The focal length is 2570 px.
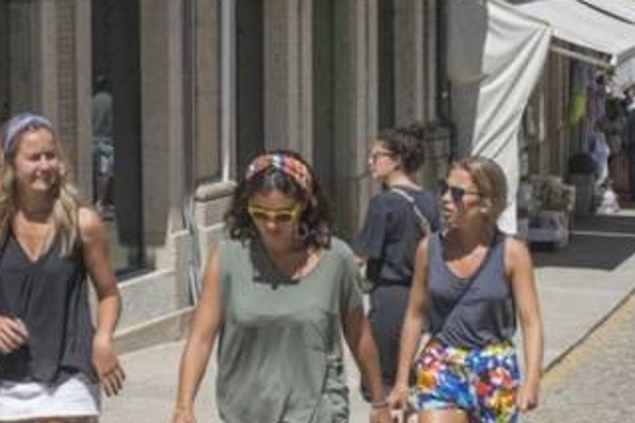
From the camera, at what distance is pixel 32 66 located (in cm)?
1603

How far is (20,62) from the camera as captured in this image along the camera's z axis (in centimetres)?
1608

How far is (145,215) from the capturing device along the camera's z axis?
59.0ft

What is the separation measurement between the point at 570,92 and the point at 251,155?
12749 mm

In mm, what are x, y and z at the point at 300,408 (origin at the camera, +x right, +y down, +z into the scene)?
(-52, 608, 7966)

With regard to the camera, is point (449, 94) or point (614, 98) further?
point (614, 98)

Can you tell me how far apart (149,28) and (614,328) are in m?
4.57

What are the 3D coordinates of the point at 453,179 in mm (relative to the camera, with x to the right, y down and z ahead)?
(472, -110, 8955)

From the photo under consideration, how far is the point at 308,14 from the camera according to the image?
2124 cm

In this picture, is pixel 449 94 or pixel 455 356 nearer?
pixel 455 356

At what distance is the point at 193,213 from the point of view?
18.2 m

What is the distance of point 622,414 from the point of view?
49.0ft

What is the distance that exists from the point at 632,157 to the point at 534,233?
8.68m

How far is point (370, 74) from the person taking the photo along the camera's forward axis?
23.2 metres

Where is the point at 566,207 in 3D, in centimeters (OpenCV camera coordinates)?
(259, -4, 2687)

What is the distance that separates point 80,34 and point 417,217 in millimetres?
5712

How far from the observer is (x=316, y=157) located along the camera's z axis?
22510 mm

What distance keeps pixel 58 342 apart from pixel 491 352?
5.47 ft

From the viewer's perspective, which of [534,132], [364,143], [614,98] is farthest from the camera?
[614,98]

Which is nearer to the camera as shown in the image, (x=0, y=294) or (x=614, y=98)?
(x=0, y=294)

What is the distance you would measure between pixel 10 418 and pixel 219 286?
0.78 m

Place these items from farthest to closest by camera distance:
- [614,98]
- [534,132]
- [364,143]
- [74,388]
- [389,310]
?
[614,98] → [534,132] → [364,143] → [389,310] → [74,388]

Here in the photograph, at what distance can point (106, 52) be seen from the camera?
17591 mm
